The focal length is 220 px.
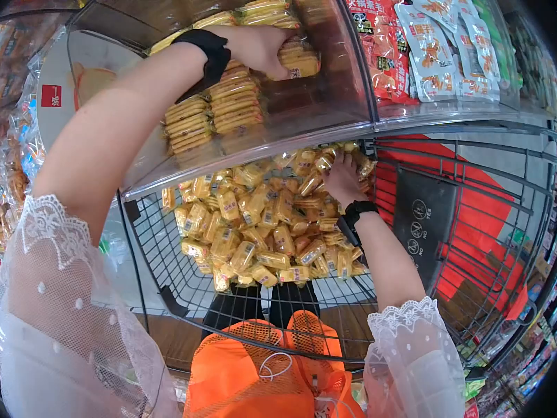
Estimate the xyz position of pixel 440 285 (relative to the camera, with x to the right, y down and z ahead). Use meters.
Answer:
(0.327, 0.151, 0.317)

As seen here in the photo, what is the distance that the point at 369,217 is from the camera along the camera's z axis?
0.336 meters

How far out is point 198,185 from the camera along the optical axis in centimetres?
46.7

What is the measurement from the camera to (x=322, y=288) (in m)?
1.008

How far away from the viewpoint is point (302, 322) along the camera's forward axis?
17.65 inches

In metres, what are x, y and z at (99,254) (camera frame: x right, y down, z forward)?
(-0.796, 0.207, 0.693)

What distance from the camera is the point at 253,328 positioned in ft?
1.430

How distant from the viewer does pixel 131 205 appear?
0.346 metres

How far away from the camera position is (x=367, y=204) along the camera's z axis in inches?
13.61

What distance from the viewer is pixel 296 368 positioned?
0.295m

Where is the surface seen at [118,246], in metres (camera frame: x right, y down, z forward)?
(-0.727, 0.172, 0.766)

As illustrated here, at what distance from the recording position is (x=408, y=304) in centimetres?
20.4
